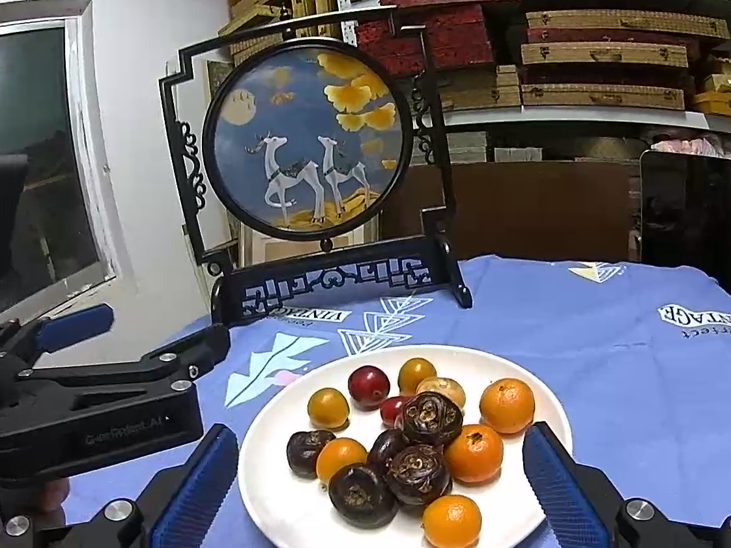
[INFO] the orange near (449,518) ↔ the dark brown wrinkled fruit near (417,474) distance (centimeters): 3.6
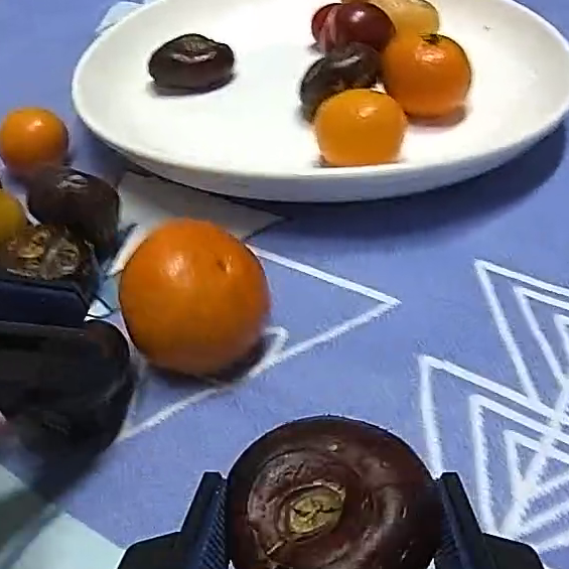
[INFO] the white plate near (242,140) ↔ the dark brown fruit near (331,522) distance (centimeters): 20.9
